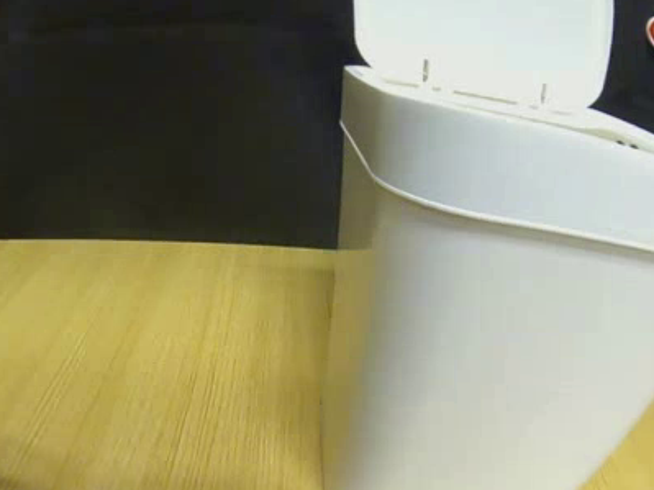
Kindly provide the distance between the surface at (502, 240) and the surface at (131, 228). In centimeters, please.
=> Approx. 53.4 cm.
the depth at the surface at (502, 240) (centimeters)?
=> Approx. 18.9 cm.
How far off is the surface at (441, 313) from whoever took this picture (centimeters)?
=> Approx. 20.6 cm.
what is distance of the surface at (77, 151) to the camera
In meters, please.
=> Approx. 0.561 m.
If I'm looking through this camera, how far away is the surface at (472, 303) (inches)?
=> Approx. 8.0 in.
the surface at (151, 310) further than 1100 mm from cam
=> No.
